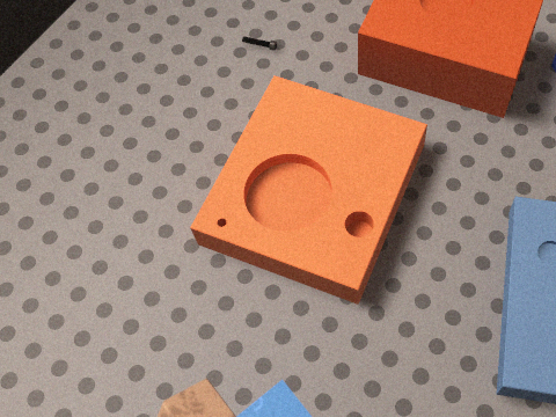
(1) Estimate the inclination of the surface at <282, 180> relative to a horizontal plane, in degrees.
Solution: 0 deg
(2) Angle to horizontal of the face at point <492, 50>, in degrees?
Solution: 0 deg
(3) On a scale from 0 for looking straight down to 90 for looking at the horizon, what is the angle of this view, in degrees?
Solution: 28 deg
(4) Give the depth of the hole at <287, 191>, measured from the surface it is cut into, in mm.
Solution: 10 mm
